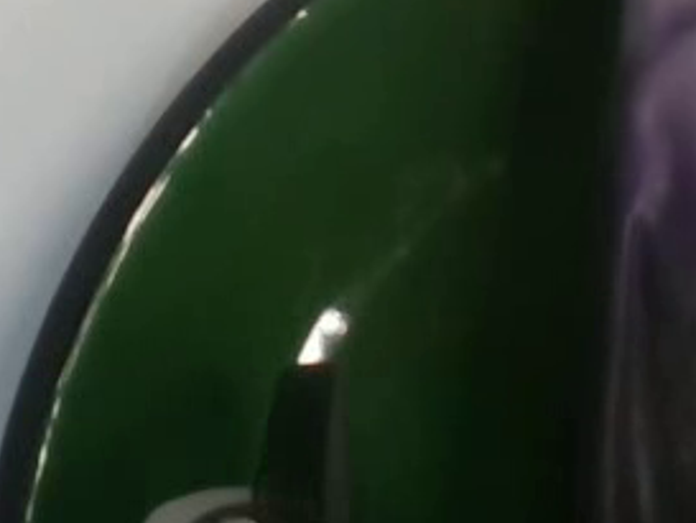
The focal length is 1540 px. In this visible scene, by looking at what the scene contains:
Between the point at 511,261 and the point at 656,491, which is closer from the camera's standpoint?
the point at 656,491

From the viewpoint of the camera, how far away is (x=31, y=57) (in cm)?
23.5

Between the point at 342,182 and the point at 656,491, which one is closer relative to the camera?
the point at 656,491

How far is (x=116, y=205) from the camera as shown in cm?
20.3

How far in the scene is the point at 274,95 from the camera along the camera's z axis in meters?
0.207

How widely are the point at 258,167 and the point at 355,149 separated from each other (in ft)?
0.049

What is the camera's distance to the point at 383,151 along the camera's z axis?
218 mm

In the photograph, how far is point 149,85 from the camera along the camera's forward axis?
0.234 m

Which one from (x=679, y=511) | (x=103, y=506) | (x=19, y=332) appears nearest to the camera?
(x=679, y=511)

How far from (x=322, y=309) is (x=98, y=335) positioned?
0.115 feet

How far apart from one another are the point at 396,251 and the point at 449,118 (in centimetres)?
2.1

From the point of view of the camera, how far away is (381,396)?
22.2 centimetres

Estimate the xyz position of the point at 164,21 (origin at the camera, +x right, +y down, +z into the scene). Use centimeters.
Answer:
(-2.8, -3.7, 23.6)

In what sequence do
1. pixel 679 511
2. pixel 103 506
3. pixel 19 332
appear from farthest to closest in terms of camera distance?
pixel 19 332, pixel 103 506, pixel 679 511

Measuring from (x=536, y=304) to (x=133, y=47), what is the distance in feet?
0.239

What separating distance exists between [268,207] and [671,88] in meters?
0.058

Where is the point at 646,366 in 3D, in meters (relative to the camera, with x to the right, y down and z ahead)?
(0.036, 0.012, 0.186)

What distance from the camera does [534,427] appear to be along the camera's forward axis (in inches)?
8.71

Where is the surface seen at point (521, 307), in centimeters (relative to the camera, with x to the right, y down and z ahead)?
(2.5, 0.7, 22.3)

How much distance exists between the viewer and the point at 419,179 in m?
0.221

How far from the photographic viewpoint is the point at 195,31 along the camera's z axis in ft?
0.773

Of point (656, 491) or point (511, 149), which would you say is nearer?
point (656, 491)
